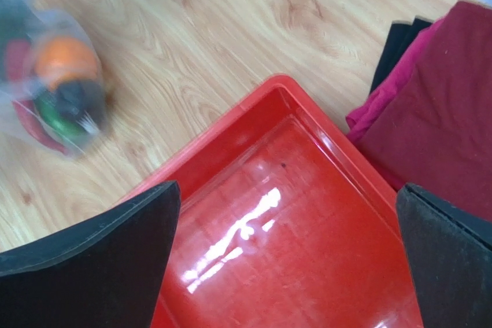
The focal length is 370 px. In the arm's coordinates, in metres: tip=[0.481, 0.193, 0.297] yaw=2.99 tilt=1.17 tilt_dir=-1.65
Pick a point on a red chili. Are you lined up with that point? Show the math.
Red chili: pixel (18, 47)
Going straight down, the gripper lands at: (329, 230)
Error right in the image ≈ -0.347 m
Error up in the image ≈ 0.205 m
Image right, in the arm's axes = (cos(yaw), sin(yaw)) = (cos(2.99), sin(2.99)) = (-0.989, 0.151)
Image up, in the arm's axes = (-sin(yaw), cos(yaw)) = (-0.151, -0.989)
Move = error right × image right + error up × image up = -0.347 × (-0.989, 0.151) + 0.205 × (-0.151, -0.989) = (0.312, -0.255) m
Target = tip + move = (0.481, 0.193) + (0.312, -0.255) = (0.793, -0.062) m
Distance to move = √(0.312² + (-0.255)²) = 0.403 m
Lined up (within 0.02 m)? 0.403 ≥ 0.02, so no
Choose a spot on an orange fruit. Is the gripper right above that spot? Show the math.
Orange fruit: pixel (67, 61)
Going straight down, the gripper lands at: (329, 230)
Error right in the image ≈ -0.304 m
Error up in the image ≈ 0.198 m
Image right, in the arm's axes = (cos(yaw), sin(yaw)) = (cos(2.99), sin(2.99)) = (-0.989, 0.151)
Image up, in the arm's axes = (-sin(yaw), cos(yaw)) = (-0.151, -0.989)
Move = error right × image right + error up × image up = -0.304 × (-0.989, 0.151) + 0.198 × (-0.151, -0.989) = (0.271, -0.242) m
Target = tip + move = (0.481, 0.193) + (0.271, -0.242) = (0.752, -0.049) m
Distance to move = √(0.271² + (-0.242)²) = 0.363 m
Lined up (within 0.02 m)? 0.363 ≥ 0.02, so no
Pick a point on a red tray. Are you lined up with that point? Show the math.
Red tray: pixel (288, 284)
Going straight down, the gripper lands at: (329, 230)
Error right in the image ≈ -0.047 m
Error up in the image ≈ -0.058 m
Image right, in the arm's axes = (cos(yaw), sin(yaw)) = (cos(2.99), sin(2.99)) = (-0.989, 0.151)
Image up, in the arm's axes = (-sin(yaw), cos(yaw)) = (-0.151, -0.989)
Move = error right × image right + error up × image up = -0.047 × (-0.989, 0.151) + (-0.058) × (-0.151, -0.989) = (0.055, 0.050) m
Target = tip + move = (0.481, 0.193) + (0.055, 0.050) = (0.536, 0.243) m
Distance to move = √(0.055² + 0.050²) = 0.074 m
Lined up (within 0.02 m)? 0.074 ≥ 0.02, so no
